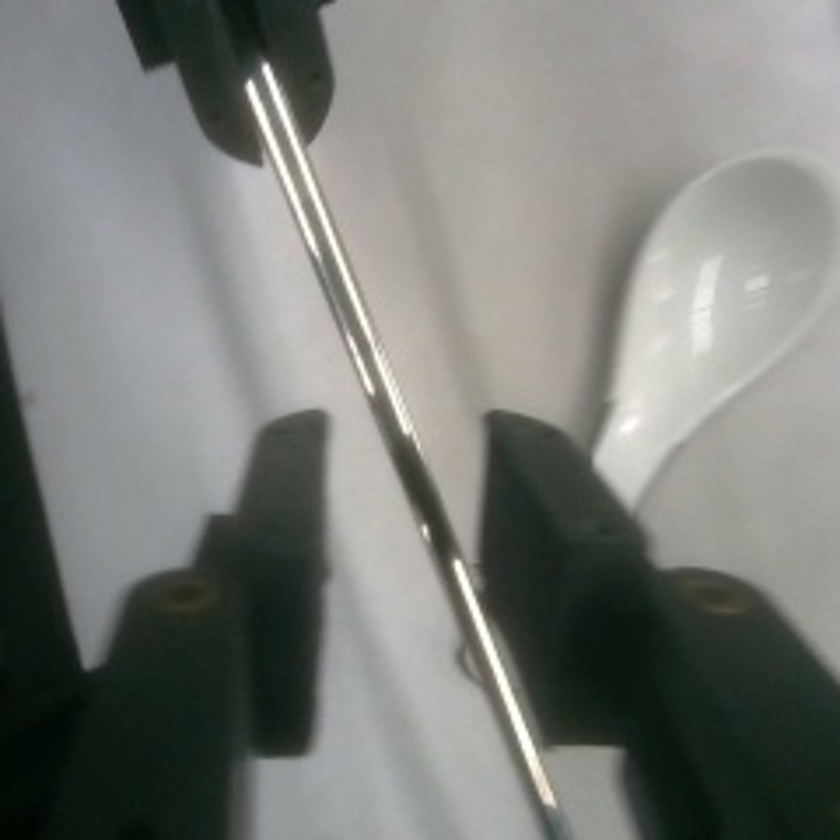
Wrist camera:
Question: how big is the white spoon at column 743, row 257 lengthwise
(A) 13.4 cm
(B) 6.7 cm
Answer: (B) 6.7 cm

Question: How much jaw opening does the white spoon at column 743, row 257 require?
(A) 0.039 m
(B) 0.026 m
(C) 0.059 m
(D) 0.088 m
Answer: (A) 0.039 m

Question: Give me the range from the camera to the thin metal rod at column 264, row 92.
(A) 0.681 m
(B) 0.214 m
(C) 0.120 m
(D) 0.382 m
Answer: (C) 0.120 m

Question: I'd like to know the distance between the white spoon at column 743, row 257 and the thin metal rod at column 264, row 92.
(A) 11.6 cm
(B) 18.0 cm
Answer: (A) 11.6 cm

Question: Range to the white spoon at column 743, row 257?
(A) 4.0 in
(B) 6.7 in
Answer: (B) 6.7 in

